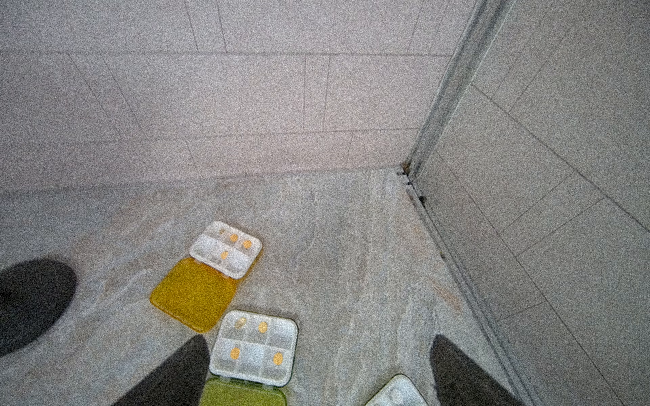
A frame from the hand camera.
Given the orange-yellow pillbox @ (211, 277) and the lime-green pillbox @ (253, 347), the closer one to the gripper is the lime-green pillbox.
